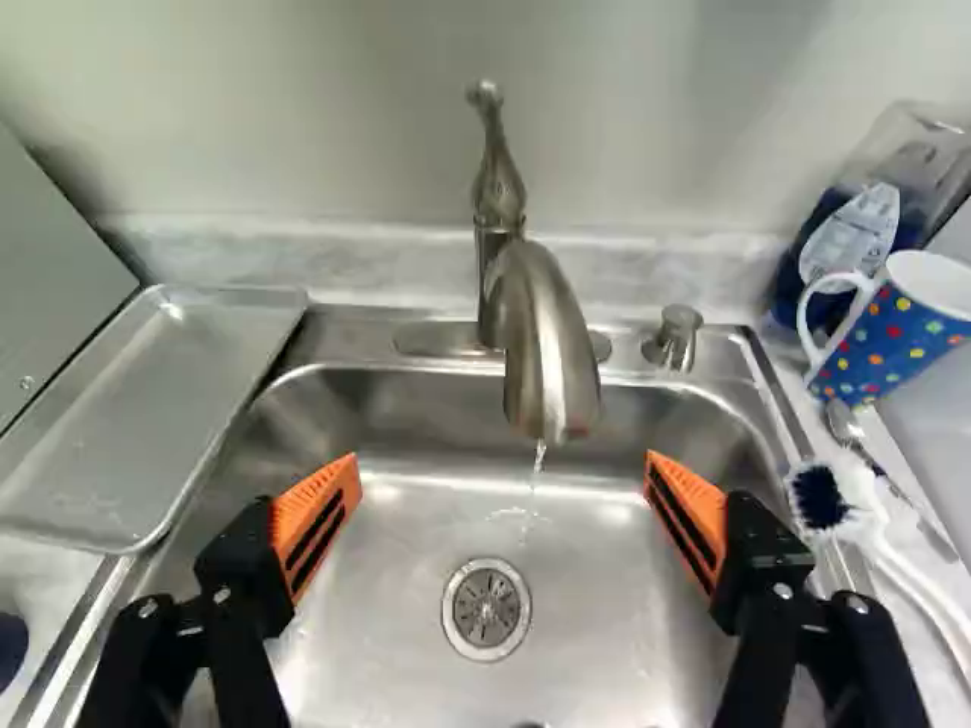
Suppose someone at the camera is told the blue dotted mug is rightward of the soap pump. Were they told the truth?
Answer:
yes
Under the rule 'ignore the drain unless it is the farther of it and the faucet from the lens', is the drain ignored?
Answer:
no
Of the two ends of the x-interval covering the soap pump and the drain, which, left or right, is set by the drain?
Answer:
left
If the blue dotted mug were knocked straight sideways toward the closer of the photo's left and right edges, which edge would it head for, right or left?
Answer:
right
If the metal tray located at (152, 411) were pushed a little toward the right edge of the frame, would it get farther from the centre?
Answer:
no
